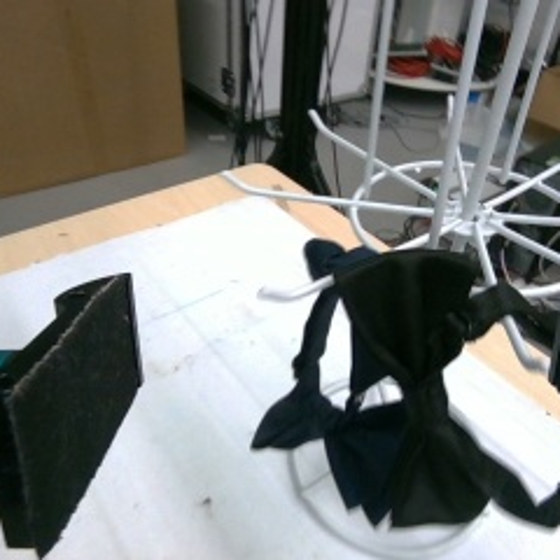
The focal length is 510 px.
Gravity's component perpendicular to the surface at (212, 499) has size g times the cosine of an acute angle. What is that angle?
around 0 degrees

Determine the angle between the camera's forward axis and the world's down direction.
around 51 degrees

